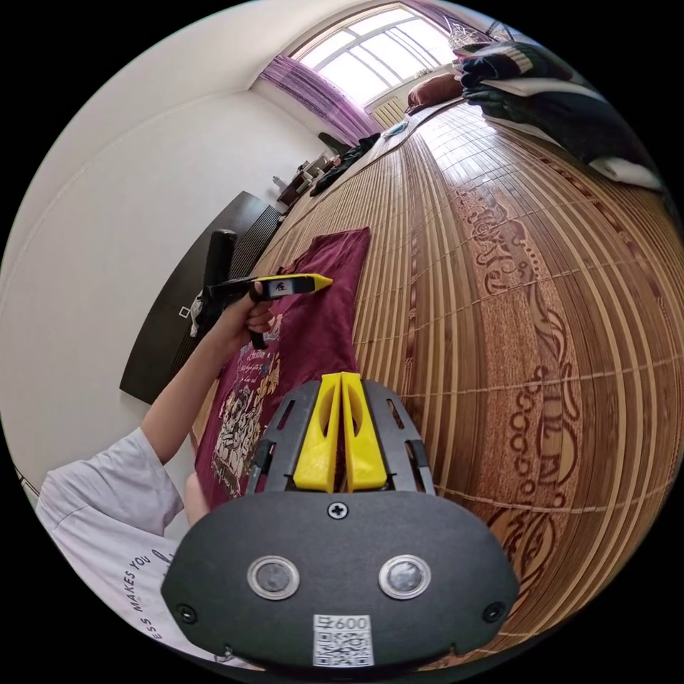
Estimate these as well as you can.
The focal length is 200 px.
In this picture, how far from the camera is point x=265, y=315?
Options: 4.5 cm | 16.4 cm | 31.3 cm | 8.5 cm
31.3 cm
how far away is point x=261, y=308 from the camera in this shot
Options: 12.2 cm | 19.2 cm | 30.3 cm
30.3 cm
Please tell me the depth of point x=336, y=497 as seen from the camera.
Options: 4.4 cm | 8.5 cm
4.4 cm
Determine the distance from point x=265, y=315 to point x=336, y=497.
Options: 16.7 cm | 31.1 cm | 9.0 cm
31.1 cm
